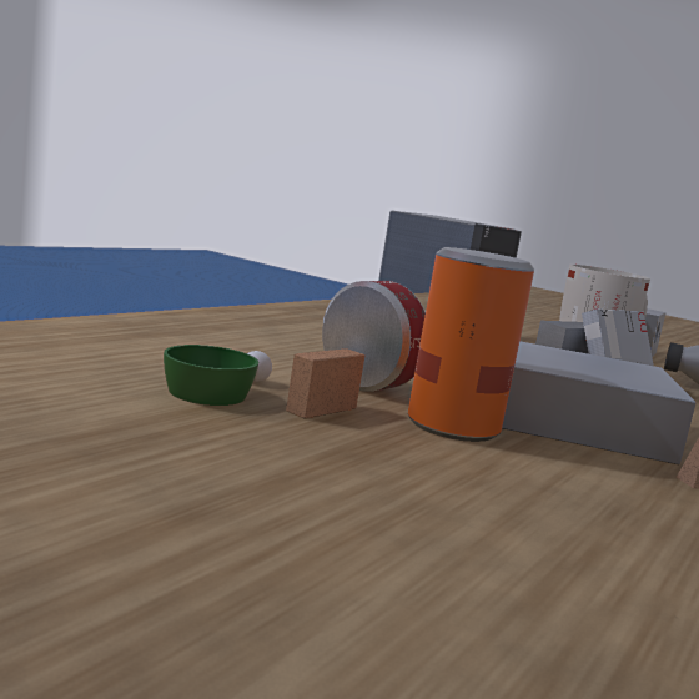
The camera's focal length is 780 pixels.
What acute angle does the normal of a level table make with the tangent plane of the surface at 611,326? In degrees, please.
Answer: Approx. 27 degrees
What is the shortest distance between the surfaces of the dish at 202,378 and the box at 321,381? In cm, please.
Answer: Approx. 2.5 cm
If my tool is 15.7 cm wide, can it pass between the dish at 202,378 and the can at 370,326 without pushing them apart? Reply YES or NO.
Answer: NO
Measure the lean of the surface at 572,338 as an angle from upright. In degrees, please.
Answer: Approx. 0 degrees
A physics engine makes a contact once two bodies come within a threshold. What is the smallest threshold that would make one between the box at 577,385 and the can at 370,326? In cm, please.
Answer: Approx. 6.1 cm
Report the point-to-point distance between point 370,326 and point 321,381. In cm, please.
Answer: Approx. 8.9 cm
